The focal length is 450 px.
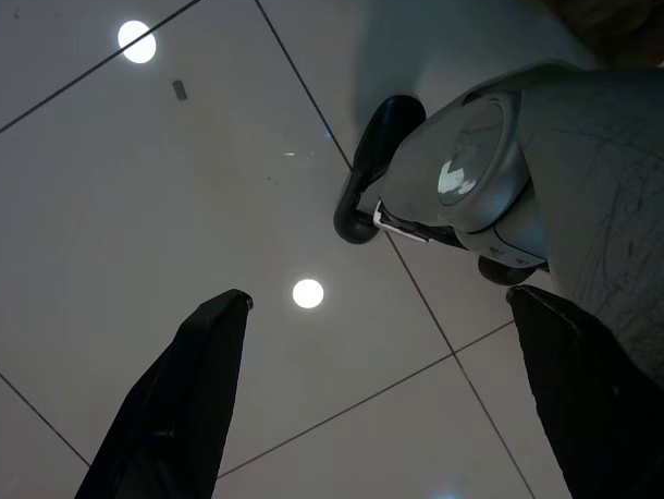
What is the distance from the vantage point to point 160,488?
2.72 inches

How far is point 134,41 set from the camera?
1.709 feet

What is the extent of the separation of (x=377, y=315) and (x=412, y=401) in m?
0.147

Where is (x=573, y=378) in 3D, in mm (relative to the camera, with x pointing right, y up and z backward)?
(44, -24, -81)

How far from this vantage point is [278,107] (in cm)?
55.6

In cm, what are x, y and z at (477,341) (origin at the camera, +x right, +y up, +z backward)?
(21.6, -13.7, -65.8)

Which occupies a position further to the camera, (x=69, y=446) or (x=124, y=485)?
(x=69, y=446)

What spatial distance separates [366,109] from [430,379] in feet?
1.310

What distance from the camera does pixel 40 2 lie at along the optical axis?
1.677 ft

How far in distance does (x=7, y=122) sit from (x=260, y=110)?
0.304m

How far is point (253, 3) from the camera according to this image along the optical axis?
0.523 metres

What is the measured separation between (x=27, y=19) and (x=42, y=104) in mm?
94

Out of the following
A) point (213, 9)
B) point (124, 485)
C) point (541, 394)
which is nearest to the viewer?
point (124, 485)

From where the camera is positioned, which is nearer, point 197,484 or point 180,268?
point 197,484

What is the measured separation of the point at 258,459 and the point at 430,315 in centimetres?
34.0

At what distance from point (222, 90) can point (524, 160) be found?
44.4 centimetres

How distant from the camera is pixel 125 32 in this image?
51.8cm

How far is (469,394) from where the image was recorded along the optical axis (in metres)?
0.680

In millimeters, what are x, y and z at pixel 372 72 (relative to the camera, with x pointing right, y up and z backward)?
(51, 222, -554)

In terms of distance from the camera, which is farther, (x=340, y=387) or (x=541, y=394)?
(x=340, y=387)

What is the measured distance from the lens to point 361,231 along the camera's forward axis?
22.50 inches

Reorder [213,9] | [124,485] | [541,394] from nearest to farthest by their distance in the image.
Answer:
[124,485] → [541,394] → [213,9]

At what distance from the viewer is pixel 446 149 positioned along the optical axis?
0.822 ft
